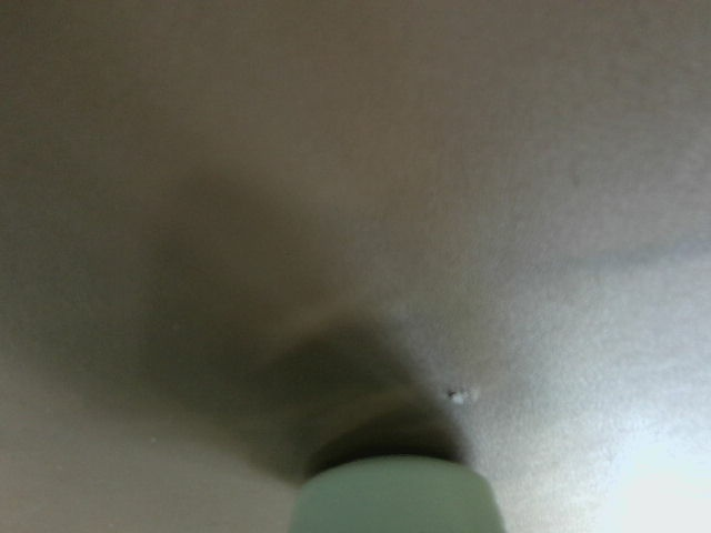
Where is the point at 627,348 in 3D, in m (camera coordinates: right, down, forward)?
(0.057, 0.017, 0.107)

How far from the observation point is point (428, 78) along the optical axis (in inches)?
2.61

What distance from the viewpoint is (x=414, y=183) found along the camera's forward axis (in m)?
0.078

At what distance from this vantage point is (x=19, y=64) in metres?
0.064

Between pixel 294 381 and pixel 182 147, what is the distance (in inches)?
2.41

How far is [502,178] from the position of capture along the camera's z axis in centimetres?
7.7

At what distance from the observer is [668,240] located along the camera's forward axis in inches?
3.39

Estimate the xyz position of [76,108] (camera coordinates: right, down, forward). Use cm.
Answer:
(-3.8, -2.1, 6.9)

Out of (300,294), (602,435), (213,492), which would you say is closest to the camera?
(300,294)

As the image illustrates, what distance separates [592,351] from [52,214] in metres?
0.105

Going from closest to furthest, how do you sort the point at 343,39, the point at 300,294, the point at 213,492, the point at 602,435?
the point at 343,39 → the point at 300,294 → the point at 602,435 → the point at 213,492

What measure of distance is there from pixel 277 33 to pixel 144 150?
0.026 m

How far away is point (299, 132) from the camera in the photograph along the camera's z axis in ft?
0.235

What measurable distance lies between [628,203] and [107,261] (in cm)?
8.7

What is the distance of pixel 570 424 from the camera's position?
0.130 meters

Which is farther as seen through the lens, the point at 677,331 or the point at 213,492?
the point at 213,492

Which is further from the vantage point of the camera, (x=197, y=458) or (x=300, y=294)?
(x=197, y=458)

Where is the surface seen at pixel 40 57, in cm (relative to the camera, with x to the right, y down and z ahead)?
(-3.9, -2.6, 6.4)

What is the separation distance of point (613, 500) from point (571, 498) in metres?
0.015

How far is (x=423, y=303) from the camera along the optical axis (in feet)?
0.318

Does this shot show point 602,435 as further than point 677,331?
Yes

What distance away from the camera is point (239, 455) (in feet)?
0.462

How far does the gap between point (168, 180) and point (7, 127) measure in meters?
0.022
